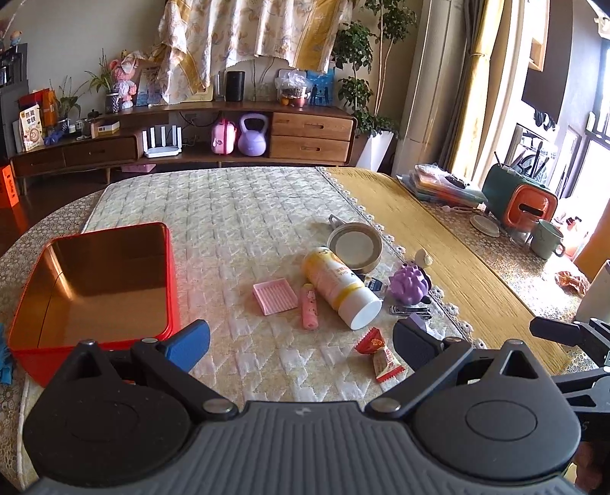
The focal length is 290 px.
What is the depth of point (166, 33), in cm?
118.4
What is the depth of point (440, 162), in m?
1.683
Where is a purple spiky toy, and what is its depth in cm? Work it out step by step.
Position in the image: (407, 284)
Edges: (394, 298), (423, 273)
Size in pixels = sqrt((423 - 394)**2 + (298 - 273)**2) = 38 px
Actual size ~ 4.7 cm
Depth = focal length * actual size / size in pixels = 290 * 4.7 / 38 = 35.9 cm
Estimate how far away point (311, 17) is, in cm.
136.1
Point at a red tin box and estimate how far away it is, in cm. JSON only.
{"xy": [102, 286], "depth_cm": 30.3}
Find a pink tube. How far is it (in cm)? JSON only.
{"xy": [308, 293], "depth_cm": 33.0}
